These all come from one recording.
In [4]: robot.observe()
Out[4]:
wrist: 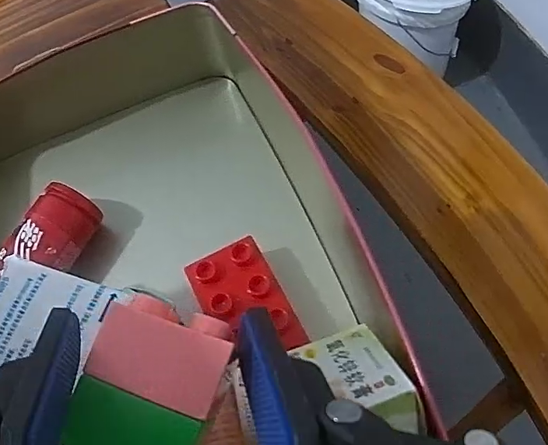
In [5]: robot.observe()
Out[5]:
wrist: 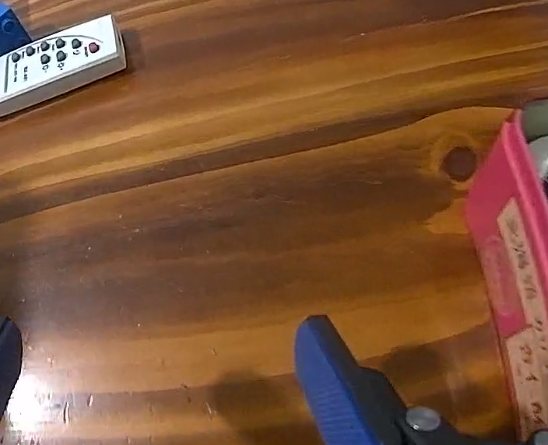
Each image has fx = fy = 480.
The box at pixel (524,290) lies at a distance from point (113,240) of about 15.9 centimeters.
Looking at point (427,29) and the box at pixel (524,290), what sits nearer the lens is the box at pixel (524,290).
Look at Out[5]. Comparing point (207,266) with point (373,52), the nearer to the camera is point (207,266).
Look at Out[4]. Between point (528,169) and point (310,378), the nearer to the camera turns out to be point (310,378).
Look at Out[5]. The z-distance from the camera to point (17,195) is 20.6 centimeters.
